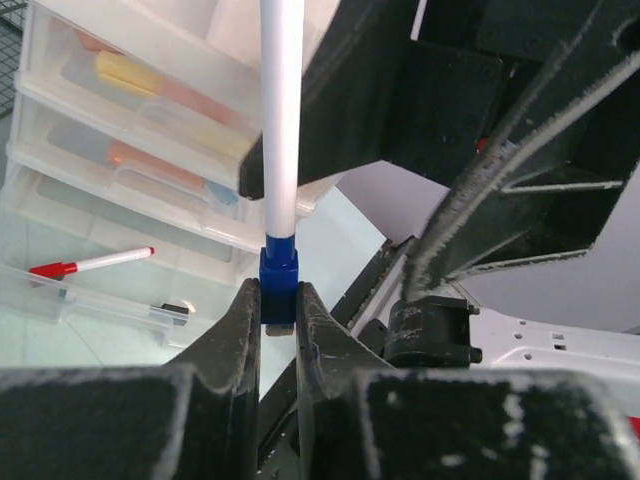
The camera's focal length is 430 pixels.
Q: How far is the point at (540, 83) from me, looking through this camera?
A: 11.0 centimeters
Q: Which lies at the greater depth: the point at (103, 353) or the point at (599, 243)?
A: The point at (599, 243)
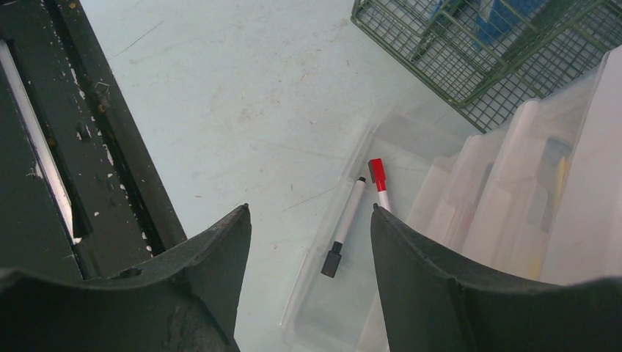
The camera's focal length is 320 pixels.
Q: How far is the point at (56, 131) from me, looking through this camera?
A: 31.4 centimeters
